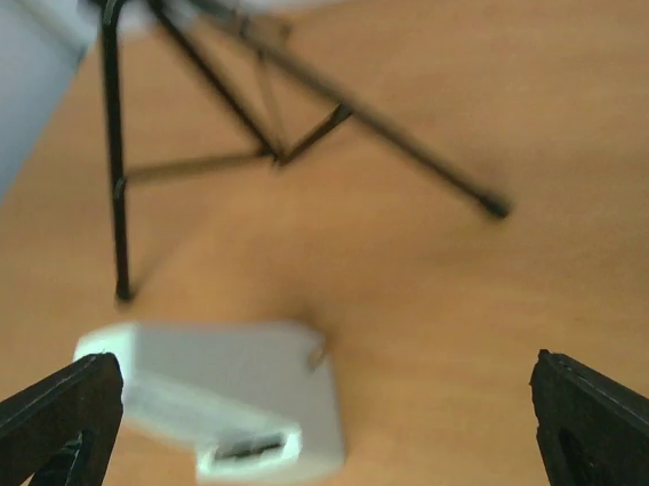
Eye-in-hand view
Q: If the white metronome were removed, would the number of items to the right of the gripper, from the camera's view, go down?
A: no
Q: From the camera's perspective, if the gripper moves sideways to knock the white metronome aside, is the gripper side closest to the white metronome its left or right?
A: left
